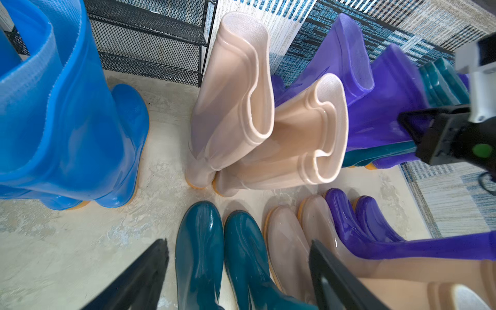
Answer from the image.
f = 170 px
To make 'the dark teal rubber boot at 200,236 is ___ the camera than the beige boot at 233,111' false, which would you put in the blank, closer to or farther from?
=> closer to
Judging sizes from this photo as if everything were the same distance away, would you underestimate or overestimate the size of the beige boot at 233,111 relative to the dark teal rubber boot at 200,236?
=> overestimate
